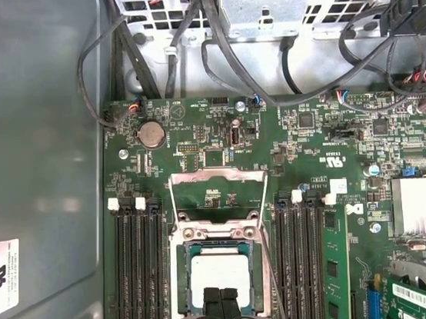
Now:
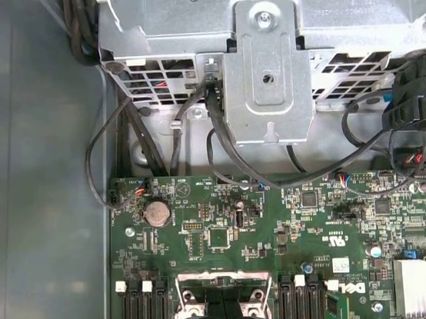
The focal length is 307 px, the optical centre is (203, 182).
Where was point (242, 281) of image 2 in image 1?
[238, 203]
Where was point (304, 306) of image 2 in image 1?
[301, 225]
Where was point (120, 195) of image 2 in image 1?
[114, 117]
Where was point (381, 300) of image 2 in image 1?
[380, 220]
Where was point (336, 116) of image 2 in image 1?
[333, 42]
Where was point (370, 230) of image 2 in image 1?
[368, 151]
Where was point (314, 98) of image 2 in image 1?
[311, 20]
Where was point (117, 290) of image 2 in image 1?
[109, 207]
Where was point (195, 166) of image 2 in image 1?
[190, 91]
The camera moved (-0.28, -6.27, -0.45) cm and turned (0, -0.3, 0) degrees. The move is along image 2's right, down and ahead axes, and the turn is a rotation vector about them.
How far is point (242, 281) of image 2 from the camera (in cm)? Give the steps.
Same point in image 1: (238, 203)
Lens distortion: small
With the camera's turn undone = (238, 203) rotated by (0, 0.3, 0) degrees = (240, 203)
Parallax in y = 203 - 281 = -78 px
Pixels from centre = 203 - 182 = 21 px
Depth = (focal length * move down - pixels from centre * move ahead) / parallax = (307 * (-6.27) - 21 * (-0.45)) / (-78) = (-1924.89 - (-9.45)) / (-78) = -1915.44 / (-78) = 24.6 cm
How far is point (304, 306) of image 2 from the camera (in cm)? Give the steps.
Same point in image 1: (301, 225)
Lens distortion: small
With the camera's turn undone = (301, 225) rotated by (0, 0.3, 0) degrees = (303, 225)
Parallax in y = 225 - 306 = -81 px
Pixels from centre = 225 - 182 = 43 px
Depth = (focal length * move down - pixels from centre * move ahead) / parallax = (307 * (-6.27) - 43 * (-0.45)) / (-81) = (-1924.89 - (-19.35)) / (-81) = -1905.54 / (-81) = 23.5 cm
